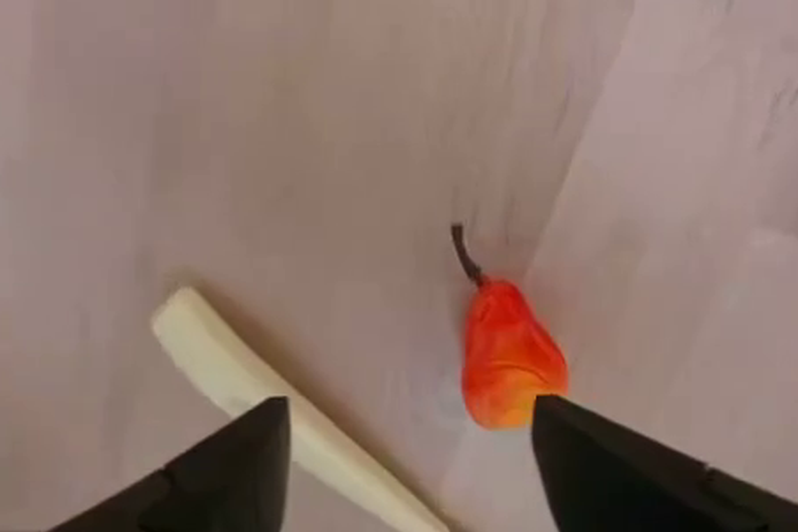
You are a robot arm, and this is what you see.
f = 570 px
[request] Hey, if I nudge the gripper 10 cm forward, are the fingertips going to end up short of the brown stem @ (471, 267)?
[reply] No
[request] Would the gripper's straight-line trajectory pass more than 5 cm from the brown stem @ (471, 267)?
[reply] No
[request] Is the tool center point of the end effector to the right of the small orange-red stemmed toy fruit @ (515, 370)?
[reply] No
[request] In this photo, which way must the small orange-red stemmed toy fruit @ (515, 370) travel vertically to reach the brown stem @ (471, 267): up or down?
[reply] up
